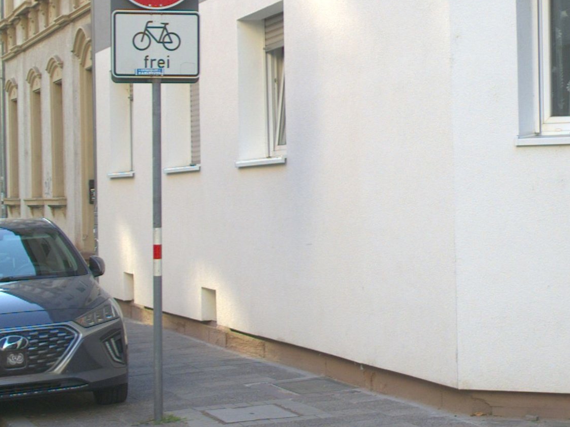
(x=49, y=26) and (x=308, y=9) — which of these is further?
(x=49, y=26)

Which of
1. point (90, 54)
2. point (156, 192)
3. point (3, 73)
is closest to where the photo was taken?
point (156, 192)

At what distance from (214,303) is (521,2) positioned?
777 cm

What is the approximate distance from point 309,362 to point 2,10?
2253cm

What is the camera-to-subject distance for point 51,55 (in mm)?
29816

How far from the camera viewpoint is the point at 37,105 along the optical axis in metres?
31.5

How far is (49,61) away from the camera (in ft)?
98.7

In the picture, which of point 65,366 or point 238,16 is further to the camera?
point 238,16

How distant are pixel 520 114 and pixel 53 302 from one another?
3.90m

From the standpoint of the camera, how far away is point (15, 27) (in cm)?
3294

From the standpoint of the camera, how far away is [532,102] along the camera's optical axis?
10805 mm

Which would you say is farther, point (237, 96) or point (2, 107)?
point (2, 107)

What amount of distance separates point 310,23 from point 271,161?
2.18 meters

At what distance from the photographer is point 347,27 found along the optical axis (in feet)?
43.9

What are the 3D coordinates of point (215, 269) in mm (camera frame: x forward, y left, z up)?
(17814, 707, -565)

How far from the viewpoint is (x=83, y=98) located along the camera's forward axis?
2666 cm

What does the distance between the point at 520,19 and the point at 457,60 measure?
0.51 m

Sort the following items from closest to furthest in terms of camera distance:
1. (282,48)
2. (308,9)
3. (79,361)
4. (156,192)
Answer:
1. (79,361)
2. (308,9)
3. (282,48)
4. (156,192)

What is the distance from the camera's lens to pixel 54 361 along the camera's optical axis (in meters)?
12.4

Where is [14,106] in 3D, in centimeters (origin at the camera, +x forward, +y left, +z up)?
(3420, 526, 207)

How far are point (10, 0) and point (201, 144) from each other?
1610 centimetres

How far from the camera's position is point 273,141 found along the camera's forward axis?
16.2m

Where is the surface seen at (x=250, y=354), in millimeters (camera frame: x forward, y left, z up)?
(16747, 327, -1345)
